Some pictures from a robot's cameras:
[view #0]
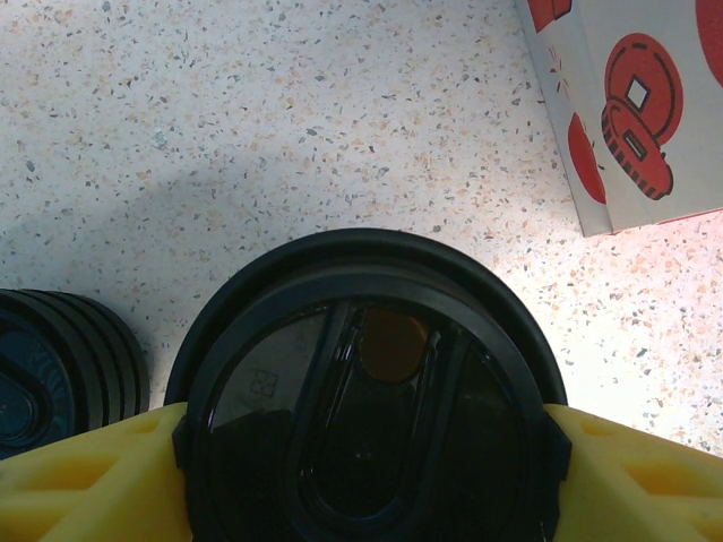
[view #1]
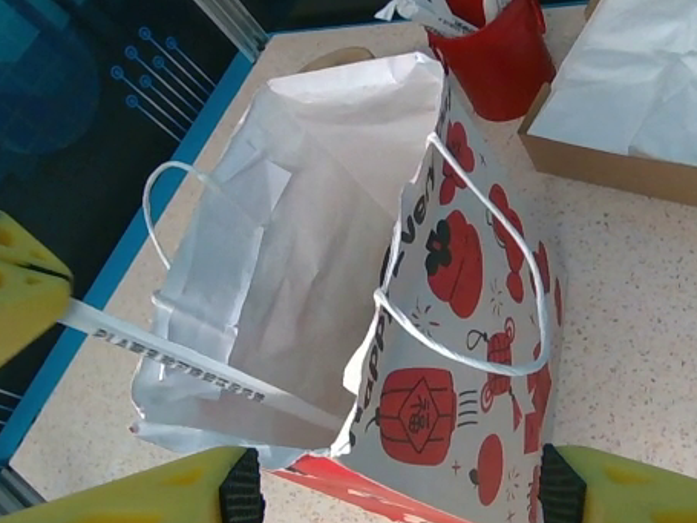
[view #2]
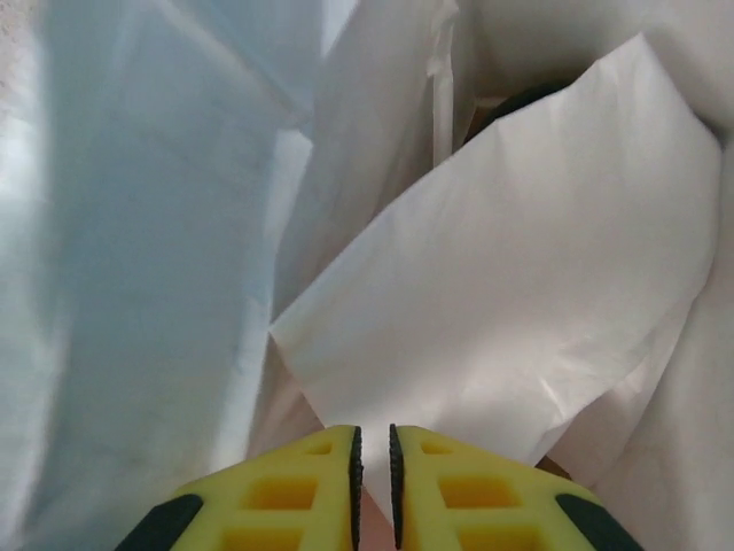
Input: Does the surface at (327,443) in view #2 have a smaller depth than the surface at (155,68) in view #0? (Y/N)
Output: Y
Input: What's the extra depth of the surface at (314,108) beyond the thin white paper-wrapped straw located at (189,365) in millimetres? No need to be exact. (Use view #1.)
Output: 84 millimetres
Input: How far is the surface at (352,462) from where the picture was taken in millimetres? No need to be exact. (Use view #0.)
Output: 86 millimetres
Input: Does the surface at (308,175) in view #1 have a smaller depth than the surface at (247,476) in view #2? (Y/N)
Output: N
